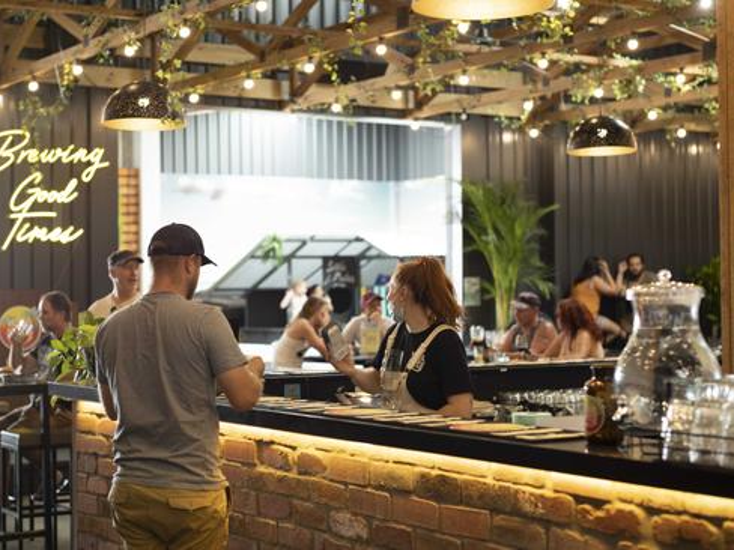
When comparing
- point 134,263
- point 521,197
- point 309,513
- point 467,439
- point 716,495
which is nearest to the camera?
point 716,495

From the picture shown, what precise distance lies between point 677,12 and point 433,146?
1055 cm

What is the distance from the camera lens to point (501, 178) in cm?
1603

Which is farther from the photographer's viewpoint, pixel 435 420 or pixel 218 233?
pixel 218 233

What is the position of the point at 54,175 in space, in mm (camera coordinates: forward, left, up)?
(12646, 2806, 900)

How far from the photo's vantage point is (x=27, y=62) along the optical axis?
12.0 m

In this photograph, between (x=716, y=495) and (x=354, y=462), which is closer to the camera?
(x=716, y=495)

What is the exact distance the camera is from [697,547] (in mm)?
3323

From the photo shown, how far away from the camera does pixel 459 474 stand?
4012 mm

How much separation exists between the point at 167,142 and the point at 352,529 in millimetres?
14187

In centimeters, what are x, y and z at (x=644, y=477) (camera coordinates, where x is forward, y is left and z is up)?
(330, -64, -47)

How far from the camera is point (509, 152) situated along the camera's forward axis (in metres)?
16.1

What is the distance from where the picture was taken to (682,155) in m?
17.5

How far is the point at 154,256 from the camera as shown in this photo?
407 cm

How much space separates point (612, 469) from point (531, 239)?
13012 millimetres

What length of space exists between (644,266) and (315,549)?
12.6 m

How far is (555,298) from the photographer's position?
53.3ft

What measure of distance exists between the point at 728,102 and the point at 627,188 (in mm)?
12769

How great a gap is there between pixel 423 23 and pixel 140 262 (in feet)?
8.71

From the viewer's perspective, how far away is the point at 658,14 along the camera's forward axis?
9841 millimetres

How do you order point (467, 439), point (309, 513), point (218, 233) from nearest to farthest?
point (467, 439) < point (309, 513) < point (218, 233)

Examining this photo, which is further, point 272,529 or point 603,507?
point 272,529

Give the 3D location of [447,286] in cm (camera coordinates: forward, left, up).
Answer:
(511, -29, -4)
